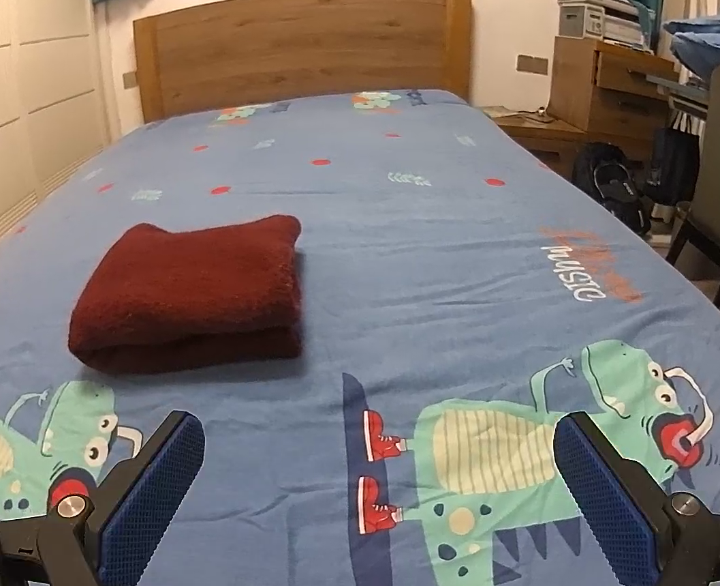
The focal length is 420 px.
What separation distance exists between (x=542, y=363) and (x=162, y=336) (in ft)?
1.19

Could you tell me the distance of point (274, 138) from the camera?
1.15 meters

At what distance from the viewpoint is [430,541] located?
25.2 cm

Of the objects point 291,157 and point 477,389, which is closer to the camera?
point 477,389

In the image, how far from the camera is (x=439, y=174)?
0.84 meters

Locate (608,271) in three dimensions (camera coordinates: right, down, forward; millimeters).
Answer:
(347, -30, 517)

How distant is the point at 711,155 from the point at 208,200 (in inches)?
45.79

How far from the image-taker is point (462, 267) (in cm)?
52.9

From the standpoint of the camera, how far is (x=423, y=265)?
539 millimetres

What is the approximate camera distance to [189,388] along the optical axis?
14.56 inches

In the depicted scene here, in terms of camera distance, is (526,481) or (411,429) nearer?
(526,481)

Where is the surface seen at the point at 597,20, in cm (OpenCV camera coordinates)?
(103.5, -121.5, 135.8)

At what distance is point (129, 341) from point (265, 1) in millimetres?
1766

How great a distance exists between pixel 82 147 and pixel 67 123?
0.550 ft

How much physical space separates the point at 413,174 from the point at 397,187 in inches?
3.46

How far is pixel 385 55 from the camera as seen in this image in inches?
65.92

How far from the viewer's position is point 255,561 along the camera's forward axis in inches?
9.57

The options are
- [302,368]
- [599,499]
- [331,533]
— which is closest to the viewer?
[599,499]

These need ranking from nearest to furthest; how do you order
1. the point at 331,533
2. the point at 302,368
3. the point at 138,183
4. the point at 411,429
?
1. the point at 331,533
2. the point at 411,429
3. the point at 302,368
4. the point at 138,183

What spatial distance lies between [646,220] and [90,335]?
1964 mm

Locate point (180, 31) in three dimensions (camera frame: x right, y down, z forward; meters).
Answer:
(-0.842, -1.190, 1.534)

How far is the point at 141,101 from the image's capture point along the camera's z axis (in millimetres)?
1693
